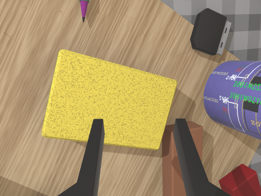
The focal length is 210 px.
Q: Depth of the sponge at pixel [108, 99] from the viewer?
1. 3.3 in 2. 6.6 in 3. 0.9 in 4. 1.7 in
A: 2
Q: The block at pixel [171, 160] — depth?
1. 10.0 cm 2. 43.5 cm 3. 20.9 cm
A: 3
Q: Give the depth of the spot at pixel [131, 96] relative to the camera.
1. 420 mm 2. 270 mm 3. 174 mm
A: 3
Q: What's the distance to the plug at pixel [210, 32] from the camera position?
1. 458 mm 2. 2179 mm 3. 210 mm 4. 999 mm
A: 3
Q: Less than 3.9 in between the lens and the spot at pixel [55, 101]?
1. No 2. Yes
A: 1
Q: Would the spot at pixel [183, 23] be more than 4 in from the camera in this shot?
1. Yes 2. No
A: 1
